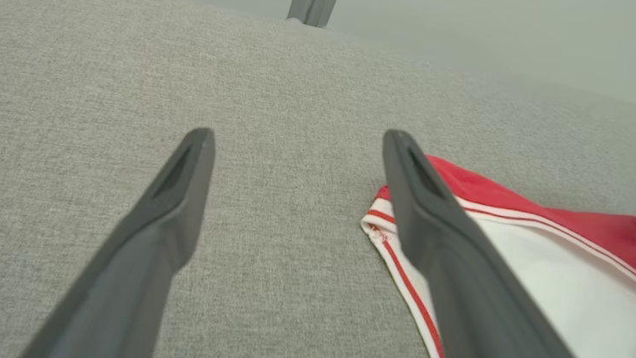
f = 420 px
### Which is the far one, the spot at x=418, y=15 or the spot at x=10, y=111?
The spot at x=418, y=15

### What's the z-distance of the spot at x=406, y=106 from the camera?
Roughly 34.5 centimetres

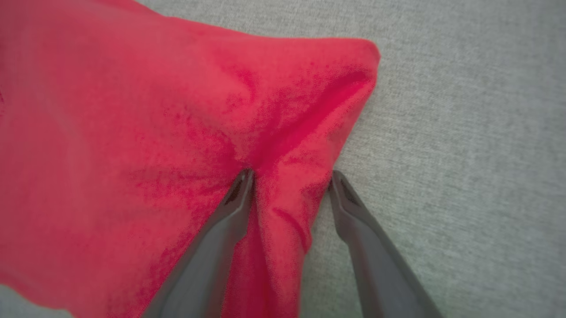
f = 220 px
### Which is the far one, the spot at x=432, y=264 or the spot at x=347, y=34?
The spot at x=347, y=34

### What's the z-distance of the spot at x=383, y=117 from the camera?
Roughly 10.4 centimetres

